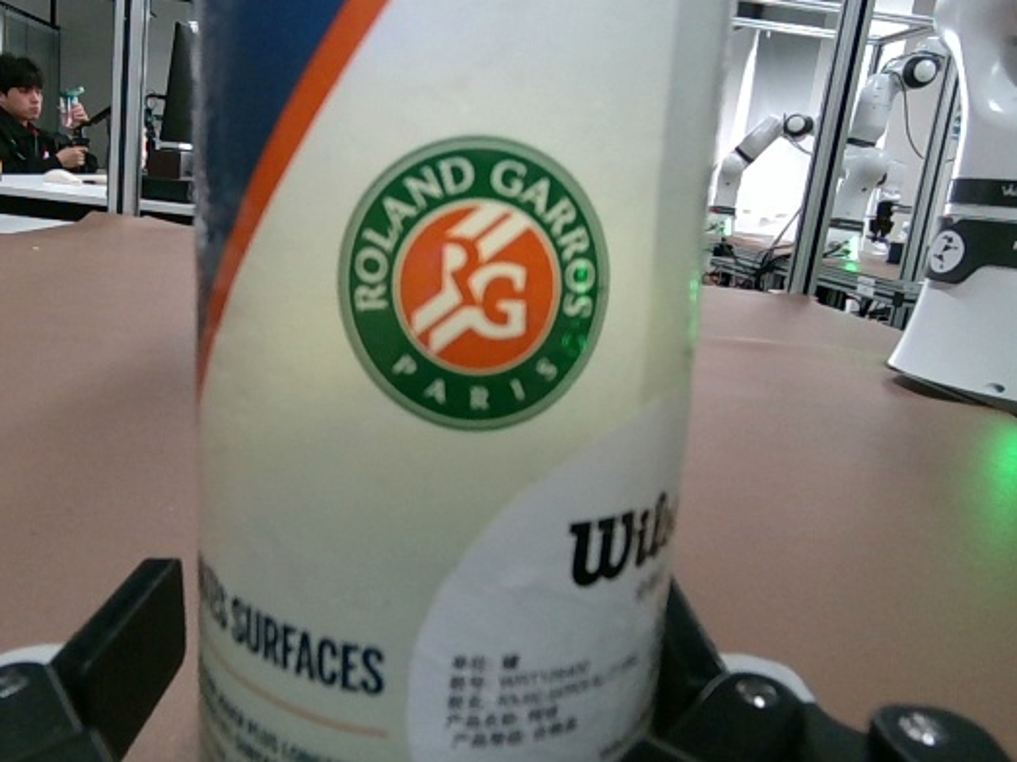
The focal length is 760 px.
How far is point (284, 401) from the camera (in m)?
0.086
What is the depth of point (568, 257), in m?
0.082
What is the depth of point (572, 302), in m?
0.083
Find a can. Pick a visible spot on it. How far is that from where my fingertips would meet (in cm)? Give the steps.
Where the fingertips would meet: pixel (405, 606), depth ≈ 16.4 cm
Can: pixel (461, 65), depth ≈ 7.6 cm
Ahead = object depth − fingertip depth = 7.6 − 16.4 = -8.8 cm
Right of the fingertips ≈ 1.1 cm
Down from the fingertips ≈ -8.8 cm
Total distance = √(ahead² + right² + down²) = √((-8.8)² + 1.1² + (-8.8)²) = 12.5 cm
